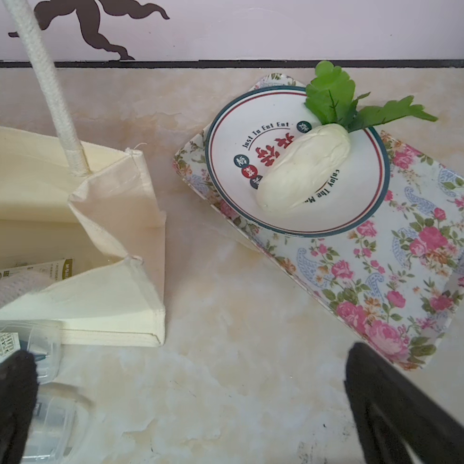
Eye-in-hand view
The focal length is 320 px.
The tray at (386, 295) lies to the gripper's right.
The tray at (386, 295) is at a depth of three hundred two millimetres.
